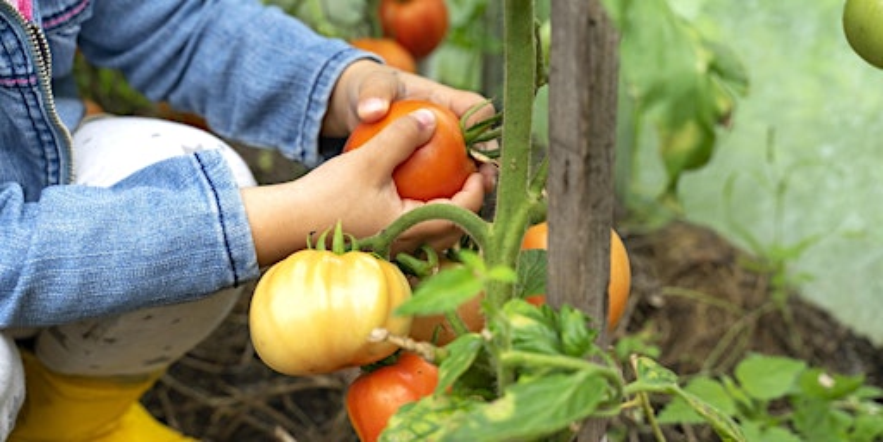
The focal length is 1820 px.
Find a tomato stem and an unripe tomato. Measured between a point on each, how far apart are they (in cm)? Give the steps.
Tomato stem: at (423, 216), depth ≈ 95.8 cm
Unripe tomato: at (326, 311), depth ≈ 93.0 cm
Difference in the image plane ≈ 6.9 cm
Depth difference = 95.8 - 93.0 = 2.8 cm
Total distance = √(difference in the image plane² + depth difference²) = √(6.9² + 2.8²) = 7.4 cm
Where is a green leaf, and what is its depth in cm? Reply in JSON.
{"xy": [442, 292], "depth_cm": 82.8}
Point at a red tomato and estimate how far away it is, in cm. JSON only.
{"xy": [428, 157], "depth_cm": 103.4}
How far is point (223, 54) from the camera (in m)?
1.296
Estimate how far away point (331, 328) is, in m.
0.930
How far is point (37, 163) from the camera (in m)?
1.170
